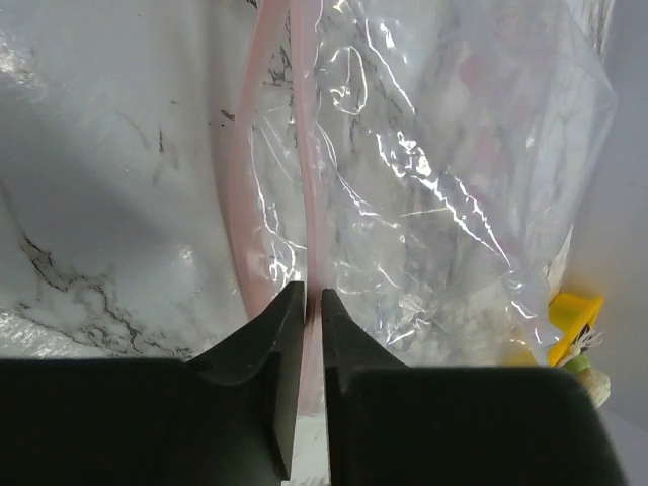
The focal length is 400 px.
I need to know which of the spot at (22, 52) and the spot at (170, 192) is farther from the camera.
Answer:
the spot at (170, 192)
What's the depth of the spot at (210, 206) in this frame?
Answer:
approx. 0.151 metres
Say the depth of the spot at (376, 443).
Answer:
approx. 0.030 metres
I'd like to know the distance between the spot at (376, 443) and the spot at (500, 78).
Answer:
approx. 0.299 metres
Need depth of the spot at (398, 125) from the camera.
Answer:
approx. 0.212 metres
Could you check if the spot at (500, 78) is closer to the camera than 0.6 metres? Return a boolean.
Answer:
true
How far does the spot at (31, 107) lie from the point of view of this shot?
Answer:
approx. 0.103 metres
